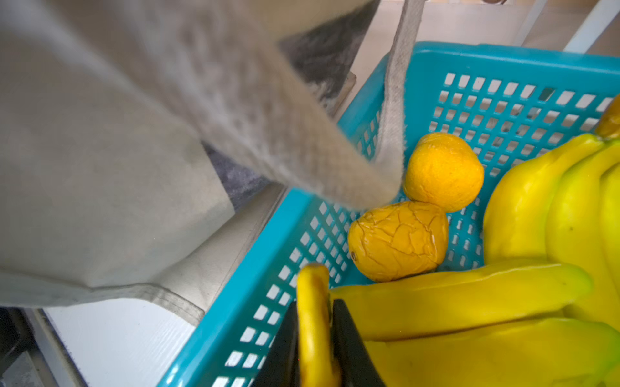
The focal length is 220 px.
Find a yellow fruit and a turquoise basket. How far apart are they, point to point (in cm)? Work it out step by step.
Yellow fruit: at (444, 178), depth ≈ 16.8 cm
Turquoise basket: at (513, 98), depth ≈ 16.4 cm
Difference across the image ≈ 7.5 cm
Depth difference = 16.8 - 16.4 = 0.4 cm
Distance = √(difference across the image² + depth difference²) = √(7.5² + 0.4²) = 7.5 cm
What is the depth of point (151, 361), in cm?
18.8
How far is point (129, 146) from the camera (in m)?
0.087
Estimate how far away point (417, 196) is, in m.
0.184
